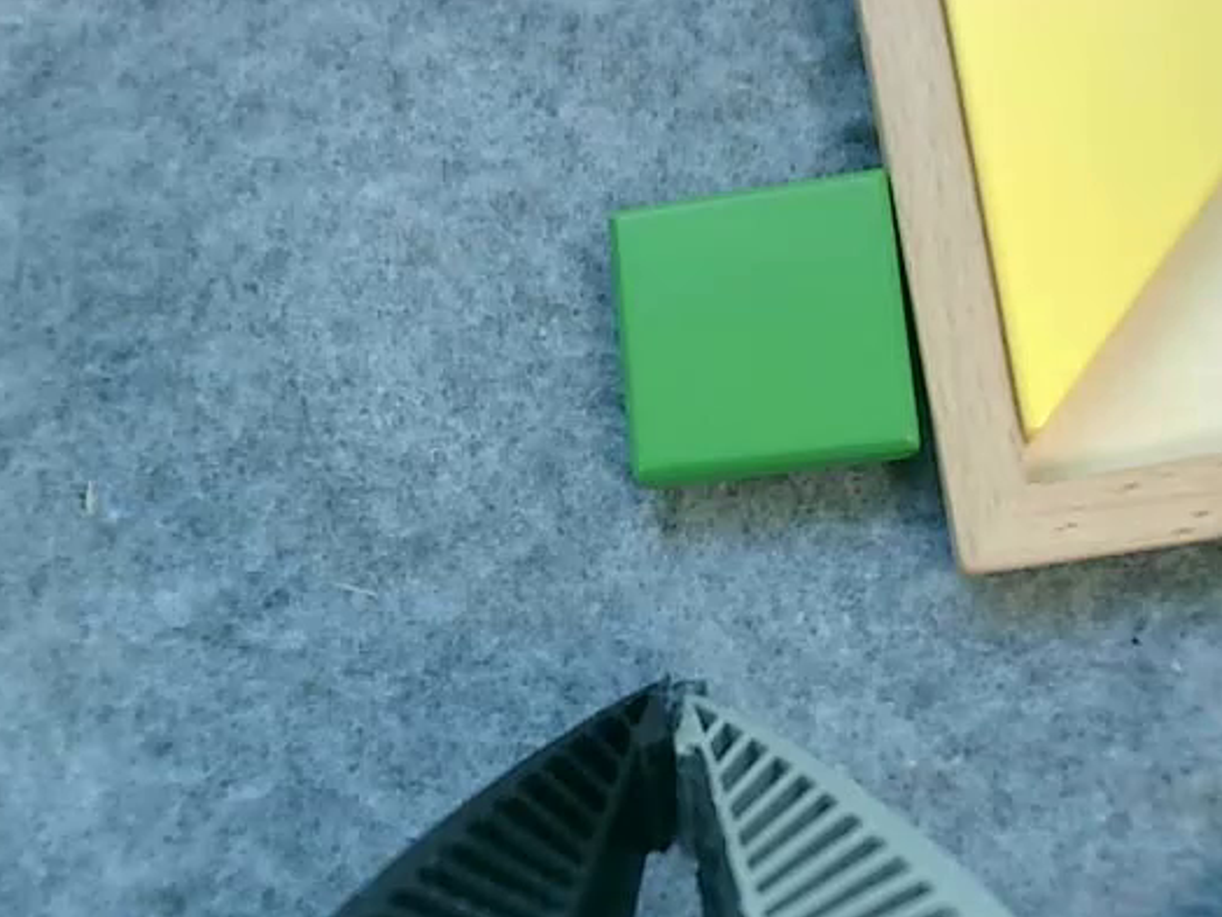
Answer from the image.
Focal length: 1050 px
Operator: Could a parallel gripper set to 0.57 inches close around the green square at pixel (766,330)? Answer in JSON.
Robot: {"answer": false}
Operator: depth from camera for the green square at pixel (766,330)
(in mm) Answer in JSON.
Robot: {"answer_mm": 123}
